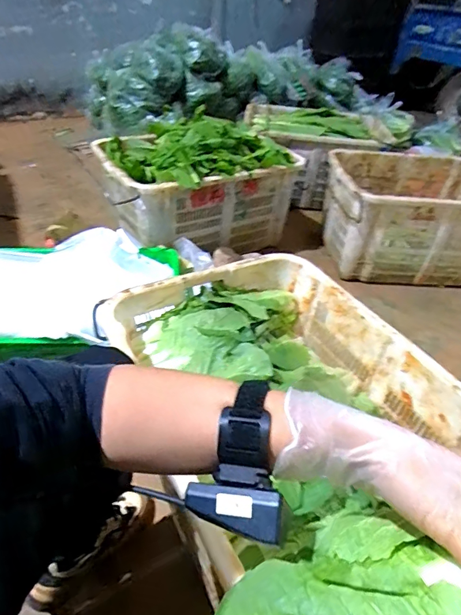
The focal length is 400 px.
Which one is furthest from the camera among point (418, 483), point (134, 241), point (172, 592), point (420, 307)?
point (420, 307)

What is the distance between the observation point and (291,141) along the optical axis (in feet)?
5.848

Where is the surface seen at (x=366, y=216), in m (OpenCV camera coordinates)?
(0.444, -0.298, 1.315)

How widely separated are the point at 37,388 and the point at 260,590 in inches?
7.83

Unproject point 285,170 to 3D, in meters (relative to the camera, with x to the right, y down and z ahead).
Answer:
(0.197, -0.490, 1.428)

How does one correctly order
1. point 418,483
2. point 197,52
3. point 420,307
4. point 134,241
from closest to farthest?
point 418,483
point 134,241
point 420,307
point 197,52

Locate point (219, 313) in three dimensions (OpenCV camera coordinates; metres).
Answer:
(-0.022, 0.011, 0.816)

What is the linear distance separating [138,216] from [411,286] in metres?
1.026

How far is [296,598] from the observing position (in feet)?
0.845

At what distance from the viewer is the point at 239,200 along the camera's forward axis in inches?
55.43

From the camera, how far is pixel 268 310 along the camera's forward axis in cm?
85.4

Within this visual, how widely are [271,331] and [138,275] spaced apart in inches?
19.98

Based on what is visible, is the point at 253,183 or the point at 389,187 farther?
the point at 389,187

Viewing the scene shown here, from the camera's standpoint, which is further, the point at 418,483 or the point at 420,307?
the point at 420,307

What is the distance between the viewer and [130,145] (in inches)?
59.37

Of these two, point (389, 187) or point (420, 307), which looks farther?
point (389, 187)

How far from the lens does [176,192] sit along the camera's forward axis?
1.228 metres

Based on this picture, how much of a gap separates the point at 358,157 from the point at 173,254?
37.10 inches

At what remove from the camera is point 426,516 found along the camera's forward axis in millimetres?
236

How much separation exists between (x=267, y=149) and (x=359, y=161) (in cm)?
49.6

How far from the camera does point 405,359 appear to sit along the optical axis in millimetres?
726

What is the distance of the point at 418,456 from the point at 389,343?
545 millimetres

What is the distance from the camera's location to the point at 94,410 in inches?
11.03
